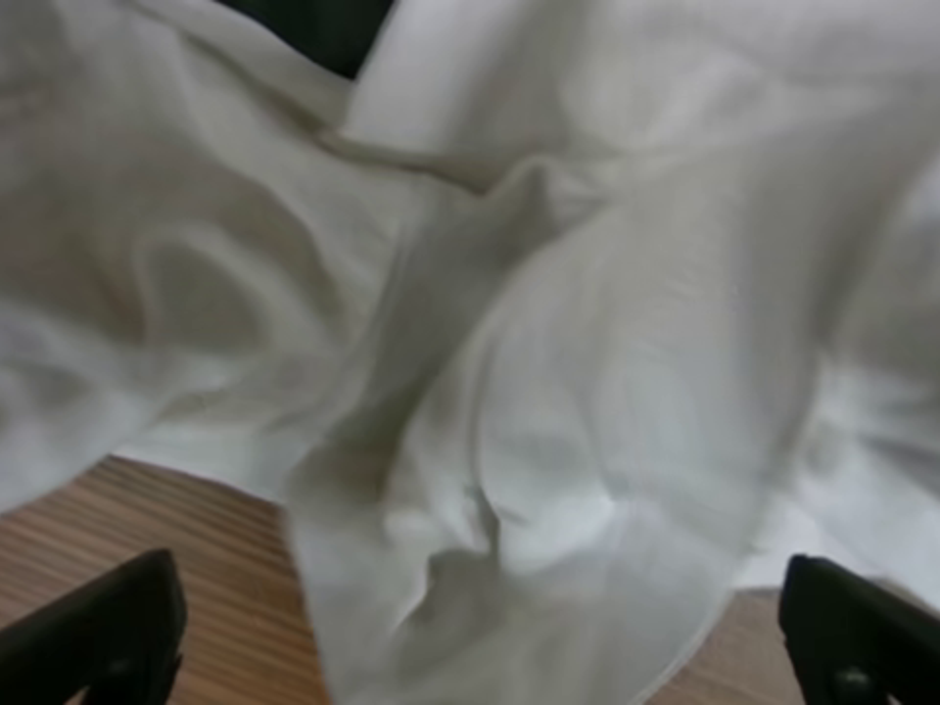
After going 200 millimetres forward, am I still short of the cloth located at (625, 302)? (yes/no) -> no
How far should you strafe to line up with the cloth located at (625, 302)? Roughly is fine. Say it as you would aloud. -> right by thirty-two millimetres
